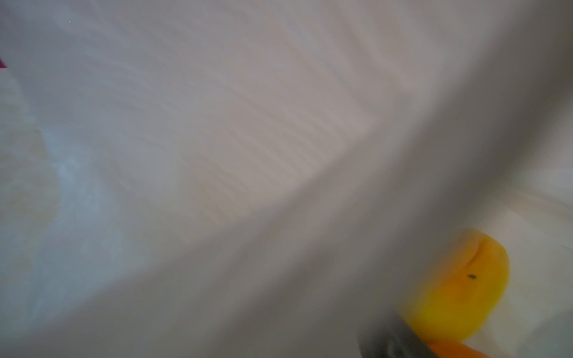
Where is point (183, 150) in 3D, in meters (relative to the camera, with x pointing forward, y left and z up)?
(0.210, 0.111, 0.020)

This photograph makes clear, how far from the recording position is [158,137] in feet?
0.70

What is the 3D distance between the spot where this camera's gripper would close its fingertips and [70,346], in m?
0.12

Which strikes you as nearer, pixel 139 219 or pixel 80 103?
pixel 139 219

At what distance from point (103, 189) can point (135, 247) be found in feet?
0.20

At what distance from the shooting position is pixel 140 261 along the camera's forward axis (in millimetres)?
140

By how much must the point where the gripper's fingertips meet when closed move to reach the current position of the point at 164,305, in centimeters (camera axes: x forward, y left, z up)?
(3.5, 7.9, -3.1)

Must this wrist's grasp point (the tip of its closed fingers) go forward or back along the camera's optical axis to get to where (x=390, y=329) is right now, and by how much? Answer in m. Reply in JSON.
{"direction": "back", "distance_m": 0.031}

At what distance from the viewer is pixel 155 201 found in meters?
0.17

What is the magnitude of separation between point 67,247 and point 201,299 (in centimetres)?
9.5

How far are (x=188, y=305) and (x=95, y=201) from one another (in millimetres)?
108

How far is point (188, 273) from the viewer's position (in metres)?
0.14

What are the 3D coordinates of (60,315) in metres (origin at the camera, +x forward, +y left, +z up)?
(0.114, 0.130, -0.077)

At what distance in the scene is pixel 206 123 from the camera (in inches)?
9.01

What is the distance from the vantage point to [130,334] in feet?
0.38

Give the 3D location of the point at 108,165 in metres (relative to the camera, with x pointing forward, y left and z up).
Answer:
(0.180, 0.162, 0.004)

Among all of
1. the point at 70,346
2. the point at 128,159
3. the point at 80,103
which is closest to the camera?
the point at 70,346

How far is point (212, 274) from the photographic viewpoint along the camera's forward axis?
0.15 m

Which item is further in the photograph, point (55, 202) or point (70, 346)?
point (55, 202)

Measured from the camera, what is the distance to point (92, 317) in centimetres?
11.7

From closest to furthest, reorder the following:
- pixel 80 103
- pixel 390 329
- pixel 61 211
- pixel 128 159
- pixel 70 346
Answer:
pixel 390 329, pixel 70 346, pixel 61 211, pixel 128 159, pixel 80 103

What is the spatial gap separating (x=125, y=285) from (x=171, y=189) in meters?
0.07

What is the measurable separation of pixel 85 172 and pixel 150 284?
112mm

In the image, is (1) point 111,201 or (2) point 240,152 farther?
(2) point 240,152

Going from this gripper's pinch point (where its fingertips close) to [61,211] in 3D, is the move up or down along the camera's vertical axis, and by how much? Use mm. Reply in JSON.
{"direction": "up", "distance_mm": 22}

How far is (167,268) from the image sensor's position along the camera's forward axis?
0.14 m

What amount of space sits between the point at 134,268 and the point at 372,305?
0.496 ft
